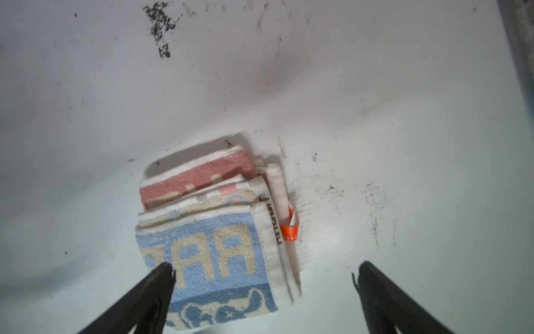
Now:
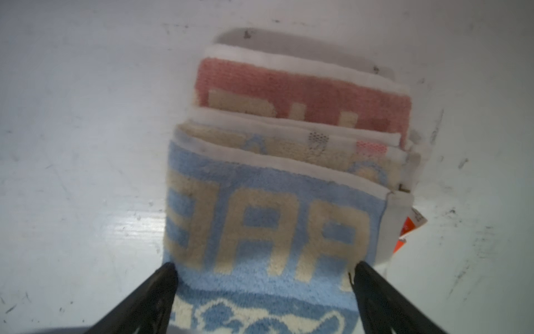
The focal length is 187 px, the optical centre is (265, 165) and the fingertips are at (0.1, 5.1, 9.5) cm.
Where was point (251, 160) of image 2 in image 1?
[173, 225]
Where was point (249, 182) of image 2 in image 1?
[177, 237]
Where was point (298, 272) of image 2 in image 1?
[221, 273]
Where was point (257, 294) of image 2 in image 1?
[206, 293]
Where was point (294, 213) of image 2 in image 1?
[205, 242]
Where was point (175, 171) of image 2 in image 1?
[141, 247]
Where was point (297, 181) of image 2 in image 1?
[200, 224]
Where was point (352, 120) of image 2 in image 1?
[218, 177]
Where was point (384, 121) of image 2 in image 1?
[233, 170]
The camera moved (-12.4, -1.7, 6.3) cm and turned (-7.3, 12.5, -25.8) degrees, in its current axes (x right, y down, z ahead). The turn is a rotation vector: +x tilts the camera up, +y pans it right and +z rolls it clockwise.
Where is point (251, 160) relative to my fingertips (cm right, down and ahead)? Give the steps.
In image 1: (173, 225)
Lens distortion: small
Corrected for the turn = (173, 225) rotated by (7.3, -12.5, 25.8) degrees = (104, 146)
Disparity in x = 104 − 251 = -147 px
Pixels from centre = 104 − 265 = -161 px
Depth = (focal length × move right − pixels from centre × move ahead) / disparity = (187 × (-12.4) − (-161) × 6.3) / (-147) = (-2318.8 − (-1014.3)) / (-147) = -1304.5 / (-147) = 8.9 cm
Right of the camera = (x − centre x) × depth / focal length = (251 − 265) × 8.9 / 187 = -0.7 cm
Down from the camera = (y − centre y) × depth / focal length = (160 − 165) × 8.9 / 187 = -0.2 cm
From the fingertips = (right, down, depth) − fingertips = (-0.7, -0.2, 8.9) − (0.1, 5.1, 9.5) = (-0.8, -5.3, -0.6) cm
Between the fingers? no
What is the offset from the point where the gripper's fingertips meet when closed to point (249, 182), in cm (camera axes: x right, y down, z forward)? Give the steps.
In image 1: (177, 237)
Lens distortion: small
Corrected for the turn = (177, 237) rotated by (7.3, -12.5, 25.8) degrees = (104, 160)
Disparity in x = 104 − 249 = -145 px
Pixels from centre = 104 − 265 = -161 px
Depth = (focal length × move right − pixels from centre × move ahead) / disparity = (187 × (-12.4) − (-161) × 6.3) / (-145) = (-2318.8 − (-1014.3)) / (-145) = -1304.5 / (-145) = 9.0 cm
Right of the camera = (x − centre x) × depth / focal length = (249 − 265) × 9.0 / 187 = -0.8 cm
Down from the camera = (y − centre y) × depth / focal length = (182 − 165) × 9.0 / 187 = 0.8 cm
From the fingertips = (right, down, depth) − fingertips = (-0.8, 0.8, 9.0) − (0.1, 5.1, 9.5) = (-0.9, -4.3, -0.5) cm
Between the fingers? no
